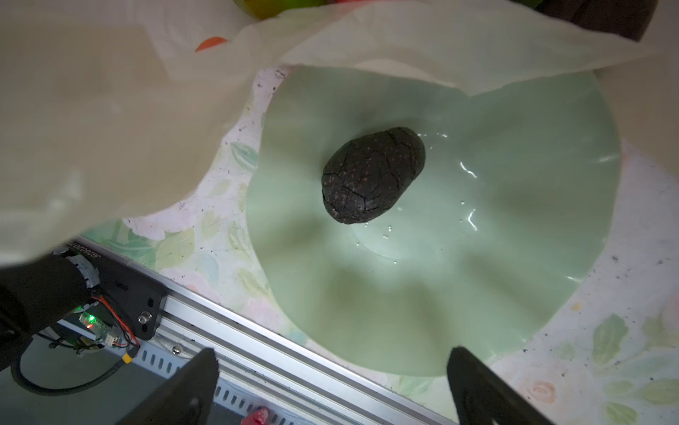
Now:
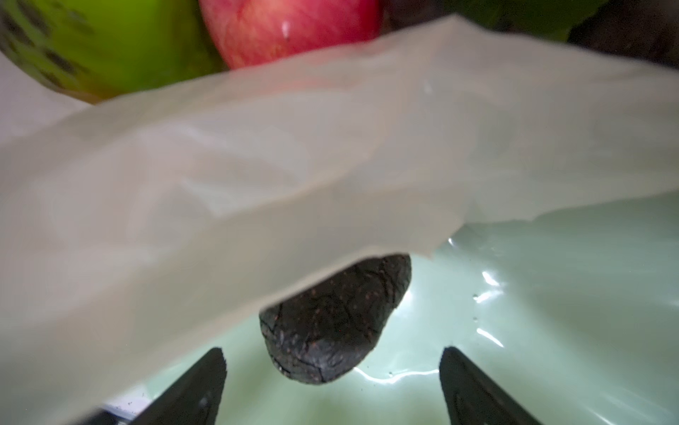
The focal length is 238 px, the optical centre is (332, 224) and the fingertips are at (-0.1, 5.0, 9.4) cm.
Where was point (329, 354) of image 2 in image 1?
[373, 187]
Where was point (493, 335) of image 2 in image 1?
[472, 222]
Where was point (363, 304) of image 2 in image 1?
[397, 159]
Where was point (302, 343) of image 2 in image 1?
[358, 178]
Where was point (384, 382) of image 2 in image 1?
[389, 268]
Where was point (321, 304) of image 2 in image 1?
[372, 155]
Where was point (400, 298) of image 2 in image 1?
[418, 172]
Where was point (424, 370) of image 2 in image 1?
[420, 258]
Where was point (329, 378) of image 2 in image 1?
[368, 209]
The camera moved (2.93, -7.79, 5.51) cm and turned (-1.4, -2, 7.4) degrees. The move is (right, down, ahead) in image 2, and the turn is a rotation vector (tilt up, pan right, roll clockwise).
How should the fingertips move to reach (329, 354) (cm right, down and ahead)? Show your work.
In image 1: (373, 187)
Lens distortion: small, but non-square pixels can throw off triangulation
Estimated depth ≈ 9.5 cm
Right of the camera ≈ -0.1 cm
Down from the camera ≈ 4.8 cm
Offset = (right, down, depth) − fingertips = (-0.1, 4.8, 9.5) − (-0.1, 5.0, 9.4) = (0.0, -0.2, 0.1) cm
Would the fingertips close on that exact spot? yes
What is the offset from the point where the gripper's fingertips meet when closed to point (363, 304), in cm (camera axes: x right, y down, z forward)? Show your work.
In image 1: (397, 159)
Lens distortion: small
Corrected for the turn = (397, 159) rotated by (1.4, 2, -7.4) degrees = (397, 144)
Shift in y = 144 − 304 = -160 px
Pixels from centre = 144 − 224 = -80 px
Depth = (focal length × move down − pixels from centre × move ahead) ÷ shift = (238 × (-7.79) − (-80) × 5.51) ÷ (-160) = (-1854.02 − (-440.8)) ÷ (-160) = -1413.22 ÷ (-160) = 8.8 cm
Right of the camera ≈ 1.1 cm
Down from the camera ≈ 2.8 cm
Offset = (right, down, depth) − fingertips = (1.1, 2.8, 8.8) − (-0.1, 5.0, 9.4) = (1.2, -2.2, -0.6) cm
Would the fingertips close on that exact spot? no
